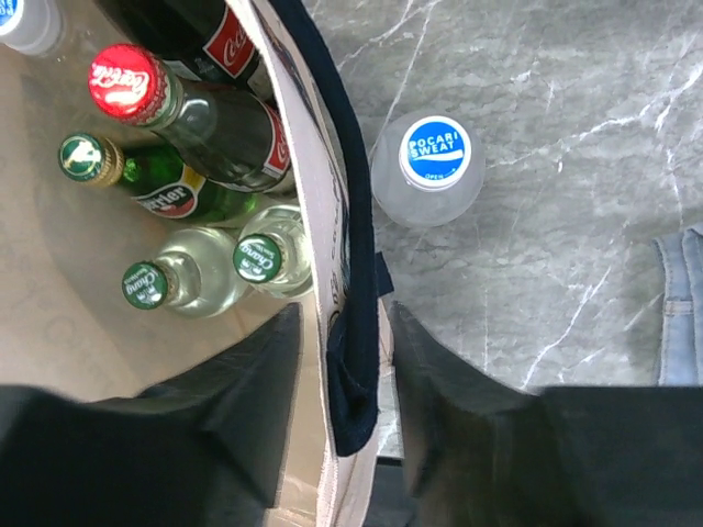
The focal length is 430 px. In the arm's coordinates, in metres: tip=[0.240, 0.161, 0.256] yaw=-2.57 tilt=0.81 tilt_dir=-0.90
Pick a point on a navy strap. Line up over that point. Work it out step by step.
Navy strap: at (353, 422)
Where the gripper would land: (347, 310)
Error right in the image ≈ 0.004 m
Error up in the image ≈ -0.035 m
Image right, in the arm's axes = (cos(yaw), sin(yaw)) = (cos(-2.57), sin(-2.57)) = (-0.841, -0.541)
Image up, in the arm's axes = (-sin(yaw), cos(yaw)) = (0.541, -0.841)
Move = error right × image right + error up × image up = 0.004 × (-0.841, -0.541) + (-0.035) × (0.541, -0.841) = (-0.022, 0.027) m
Goal = tip + move = (0.240, 0.161) + (-0.022, 0.027) = (0.218, 0.188) m
Distance to move = √((-0.022)² + 0.027²) = 0.035 m
Already lined up (within 0.02 m)? 0.035 ≥ 0.02, so no
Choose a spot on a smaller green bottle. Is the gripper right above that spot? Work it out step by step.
Smaller green bottle: at (152, 172)
Where the gripper would land: (347, 310)
Error right in the image ≈ -0.131 m
Error up in the image ≈ 0.064 m
Image right, in the arm's axes = (cos(yaw), sin(yaw)) = (cos(-2.57), sin(-2.57)) = (-0.841, -0.541)
Image up, in the arm's axes = (-sin(yaw), cos(yaw)) = (0.541, -0.841)
Move = error right × image right + error up × image up = -0.131 × (-0.841, -0.541) + 0.064 × (0.541, -0.841) = (0.145, 0.017) m
Goal = tip + move = (0.240, 0.161) + (0.145, 0.017) = (0.385, 0.178) m
Distance to move = √(0.145² + 0.017²) = 0.146 m
Lined up (within 0.02 m)? 0.146 ≥ 0.02, so no
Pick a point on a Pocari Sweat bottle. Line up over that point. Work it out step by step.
Pocari Sweat bottle: at (428, 167)
Where the gripper would land: (347, 310)
Error right in the image ≈ 0.030 m
Error up in the image ≈ 0.056 m
Image right, in the arm's axes = (cos(yaw), sin(yaw)) = (cos(-2.57), sin(-2.57)) = (-0.841, -0.541)
Image up, in the arm's axes = (-sin(yaw), cos(yaw)) = (0.541, -0.841)
Move = error right × image right + error up × image up = 0.030 × (-0.841, -0.541) + 0.056 × (0.541, -0.841) = (0.005, -0.063) m
Goal = tip + move = (0.240, 0.161) + (0.005, -0.063) = (0.245, 0.098) m
Distance to move = √(0.005² + (-0.063)²) = 0.063 m
Already lined up (within 0.02 m)? 0.063 ≥ 0.02, so no
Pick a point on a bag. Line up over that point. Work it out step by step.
Bag: at (74, 339)
Where the gripper would land: (347, 310)
Error right in the image ≈ -0.169 m
Error up in the image ≈ -0.034 m
Image right, in the arm's axes = (cos(yaw), sin(yaw)) = (cos(-2.57), sin(-2.57)) = (-0.841, -0.541)
Image up, in the arm's axes = (-sin(yaw), cos(yaw)) = (0.541, -0.841)
Move = error right × image right + error up × image up = -0.169 × (-0.841, -0.541) + (-0.034) × (0.541, -0.841) = (0.124, 0.120) m
Goal = tip + move = (0.240, 0.161) + (0.124, 0.120) = (0.364, 0.281) m
Distance to move = √(0.124² + 0.120²) = 0.173 m
Already lined up (within 0.02 m)? 0.173 ≥ 0.02, so no
